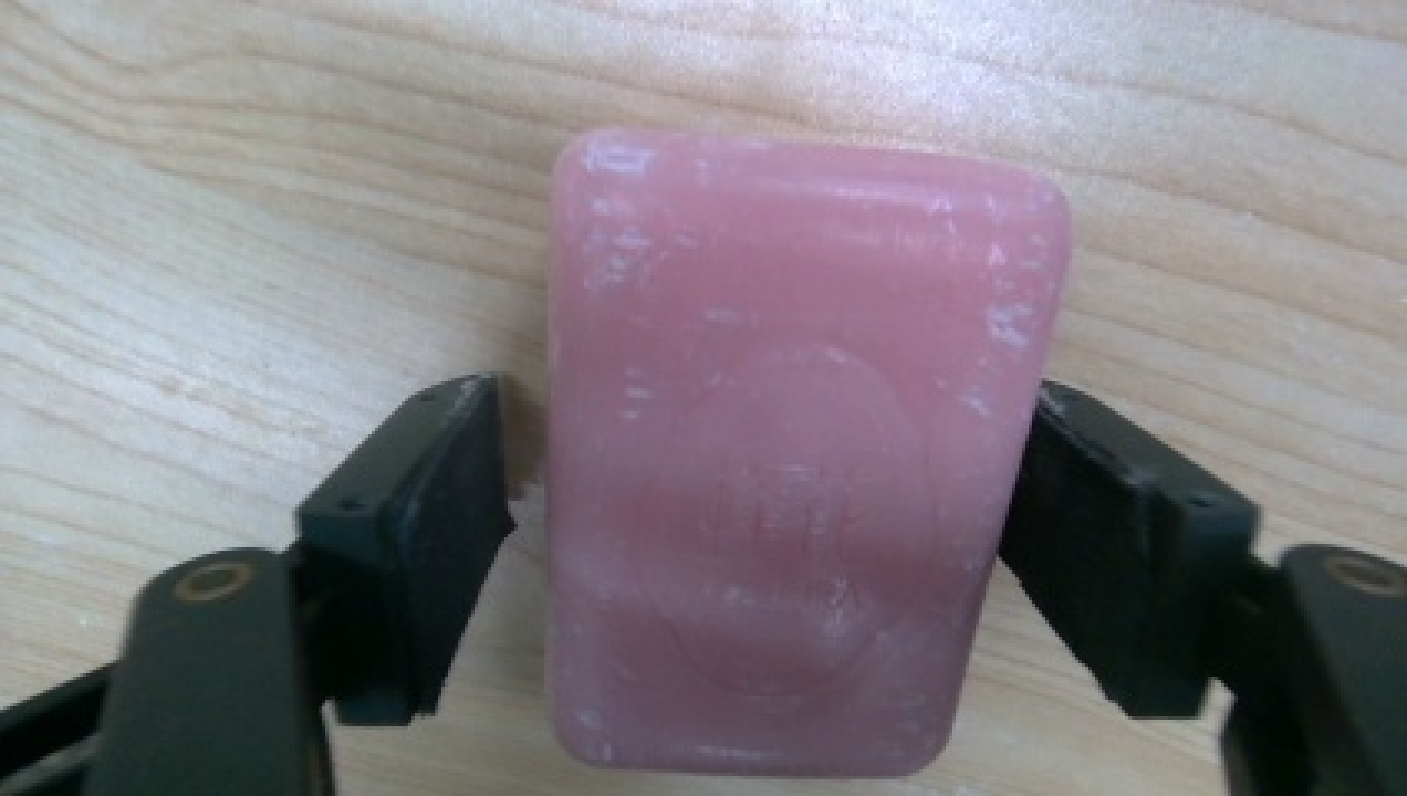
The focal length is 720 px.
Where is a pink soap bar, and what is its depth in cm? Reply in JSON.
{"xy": [804, 290], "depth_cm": 5.8}
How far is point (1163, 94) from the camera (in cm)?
8.7
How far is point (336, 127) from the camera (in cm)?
8.5
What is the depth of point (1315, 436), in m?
0.10
